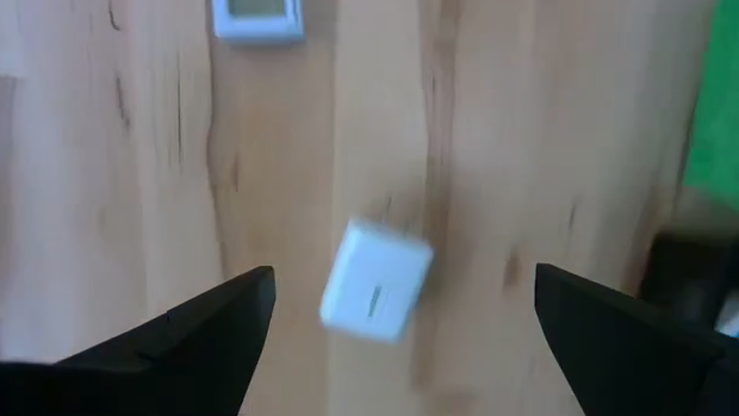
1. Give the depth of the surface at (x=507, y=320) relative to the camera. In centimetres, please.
Approximately 19.9 cm.
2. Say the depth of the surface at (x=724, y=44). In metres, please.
0.170 m.
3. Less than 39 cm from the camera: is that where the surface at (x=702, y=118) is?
Yep
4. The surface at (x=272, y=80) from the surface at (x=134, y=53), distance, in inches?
Around 2.3 in, point to point.
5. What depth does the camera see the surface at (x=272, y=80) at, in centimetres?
Roughly 17.0 cm.
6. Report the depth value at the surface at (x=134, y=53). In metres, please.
Around 0.164 m.
